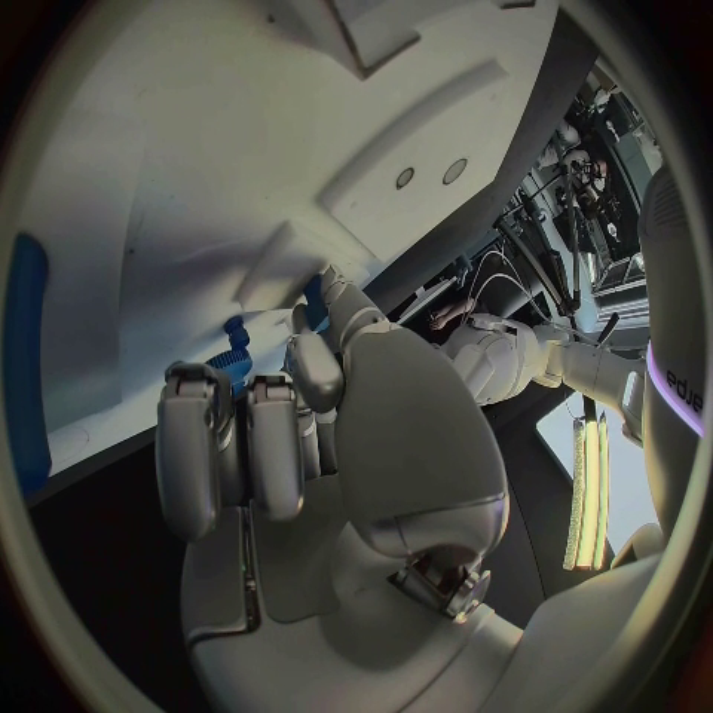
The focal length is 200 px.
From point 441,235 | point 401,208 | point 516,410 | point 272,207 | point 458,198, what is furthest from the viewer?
point 516,410

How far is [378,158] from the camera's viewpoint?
72 millimetres

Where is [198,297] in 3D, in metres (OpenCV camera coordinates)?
(-0.075, -0.023, 0.079)

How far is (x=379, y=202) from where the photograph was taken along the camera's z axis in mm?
98

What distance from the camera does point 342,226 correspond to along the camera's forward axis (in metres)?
0.113

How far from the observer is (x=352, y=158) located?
0.072 metres

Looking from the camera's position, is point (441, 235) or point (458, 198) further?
point (441, 235)

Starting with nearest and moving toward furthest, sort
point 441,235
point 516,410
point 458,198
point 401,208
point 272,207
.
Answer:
point 272,207 < point 401,208 < point 458,198 < point 441,235 < point 516,410

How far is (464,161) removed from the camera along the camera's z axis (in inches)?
3.86

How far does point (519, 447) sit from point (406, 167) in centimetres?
237.8

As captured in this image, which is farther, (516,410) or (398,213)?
(516,410)

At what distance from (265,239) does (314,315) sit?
0.053 meters

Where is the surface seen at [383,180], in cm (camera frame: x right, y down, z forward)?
(1.6, -7.0, 8.4)

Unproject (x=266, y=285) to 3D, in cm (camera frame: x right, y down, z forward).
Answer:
(-4.7, -3.1, 10.2)

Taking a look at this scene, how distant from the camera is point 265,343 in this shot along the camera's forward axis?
19.0 cm

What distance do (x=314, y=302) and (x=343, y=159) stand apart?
7.3 centimetres

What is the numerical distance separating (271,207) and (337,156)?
0.107 ft

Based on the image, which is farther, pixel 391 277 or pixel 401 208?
pixel 391 277

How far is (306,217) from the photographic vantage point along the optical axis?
8.9 centimetres

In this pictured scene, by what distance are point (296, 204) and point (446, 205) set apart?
14.7cm

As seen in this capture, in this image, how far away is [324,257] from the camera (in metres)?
0.119

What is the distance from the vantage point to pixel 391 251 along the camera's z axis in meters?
0.172
